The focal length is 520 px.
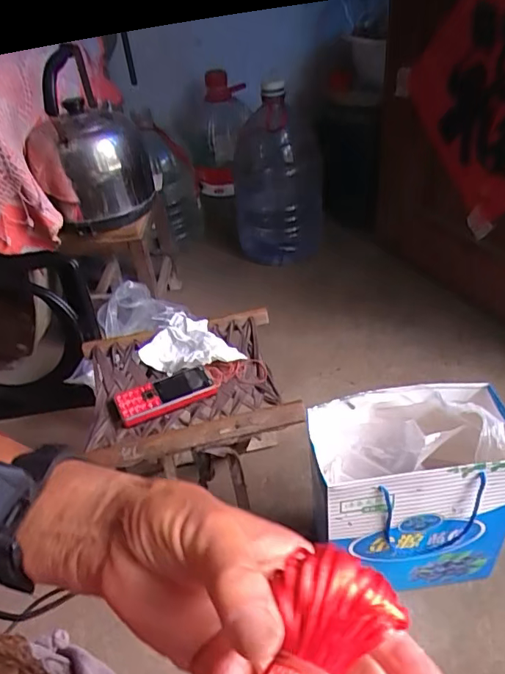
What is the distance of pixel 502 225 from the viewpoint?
107.6 centimetres

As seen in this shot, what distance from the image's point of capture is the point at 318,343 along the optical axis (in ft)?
4.06

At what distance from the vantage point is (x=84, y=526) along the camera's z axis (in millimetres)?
255

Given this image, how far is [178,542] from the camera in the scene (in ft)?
0.71

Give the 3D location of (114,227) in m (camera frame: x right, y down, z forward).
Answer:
(-0.278, -0.220, 1.042)

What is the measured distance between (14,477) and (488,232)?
1129 mm

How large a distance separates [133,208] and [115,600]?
0.93 m

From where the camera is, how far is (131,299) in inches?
43.44

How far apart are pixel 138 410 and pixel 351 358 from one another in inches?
26.42

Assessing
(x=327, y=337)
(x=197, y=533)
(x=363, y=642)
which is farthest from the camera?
(x=327, y=337)

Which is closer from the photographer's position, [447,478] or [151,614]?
[151,614]

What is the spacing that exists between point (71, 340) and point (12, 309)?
0.473ft

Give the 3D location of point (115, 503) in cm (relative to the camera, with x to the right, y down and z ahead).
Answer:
(-6.7, 8.2, 25.3)

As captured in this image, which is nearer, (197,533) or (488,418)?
(197,533)

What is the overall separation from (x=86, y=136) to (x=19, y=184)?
0.16 m

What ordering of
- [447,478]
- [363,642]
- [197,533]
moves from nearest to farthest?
[363,642] < [197,533] < [447,478]

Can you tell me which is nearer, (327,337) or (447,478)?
(447,478)

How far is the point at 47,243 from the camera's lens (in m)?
0.99

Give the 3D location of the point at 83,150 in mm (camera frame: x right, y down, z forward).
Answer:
(-326, -359, 994)

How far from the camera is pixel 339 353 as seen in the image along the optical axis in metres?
1.22

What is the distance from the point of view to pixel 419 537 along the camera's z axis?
648 mm

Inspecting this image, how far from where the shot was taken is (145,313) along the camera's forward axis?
1.11m

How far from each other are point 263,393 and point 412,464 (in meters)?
0.20
